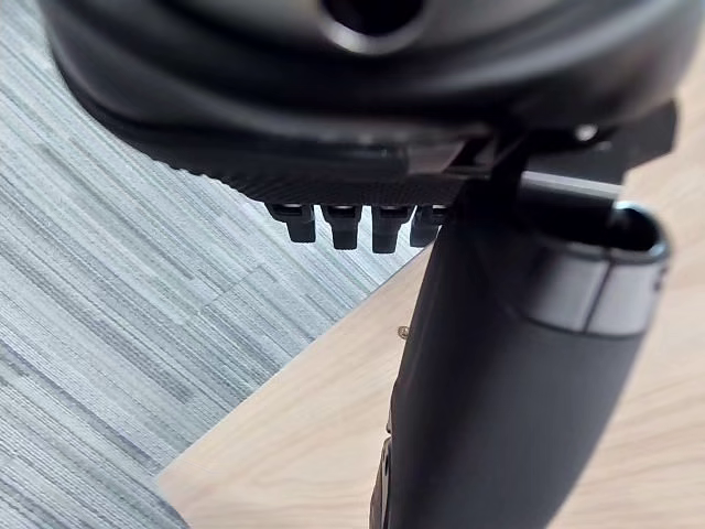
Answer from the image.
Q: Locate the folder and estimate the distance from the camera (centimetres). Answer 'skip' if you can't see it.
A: skip
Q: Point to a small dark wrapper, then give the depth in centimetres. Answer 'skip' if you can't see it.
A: skip
Q: Going by depth from the camera, is the spot at (128, 447) the nearer one relative to the grey carpet at (122, 310)? (yes/no)
Answer 'skip' if you can't see it.
A: yes
